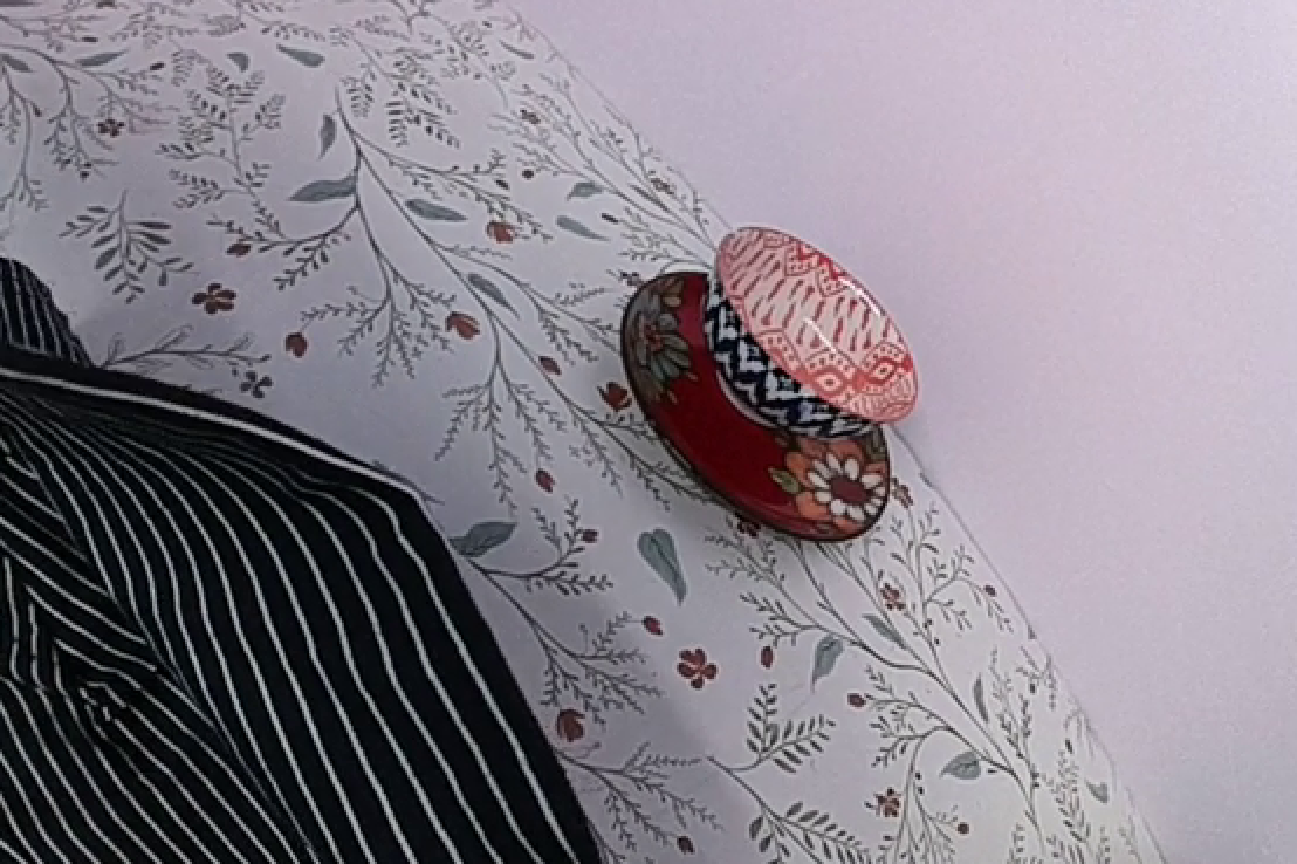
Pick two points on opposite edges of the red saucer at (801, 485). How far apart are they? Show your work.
Real span: about 15.2 cm
Opposite edges: (627, 309), (870, 526)
Span in the image = sqrt((870 - 627)^2 + (526 - 309)^2) = 326 px
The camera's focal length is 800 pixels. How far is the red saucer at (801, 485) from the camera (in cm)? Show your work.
Depth = focal length * real span / span in the image = 800 * 15.2 / 326 = 37.3 cm
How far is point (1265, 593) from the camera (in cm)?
31.3
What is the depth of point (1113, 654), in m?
0.390
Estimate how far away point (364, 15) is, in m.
0.433
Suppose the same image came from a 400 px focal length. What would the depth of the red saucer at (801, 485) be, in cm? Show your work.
Depth = focal length * real span / span in the image = 400 * 15.2 / 326 = 18.7 cm
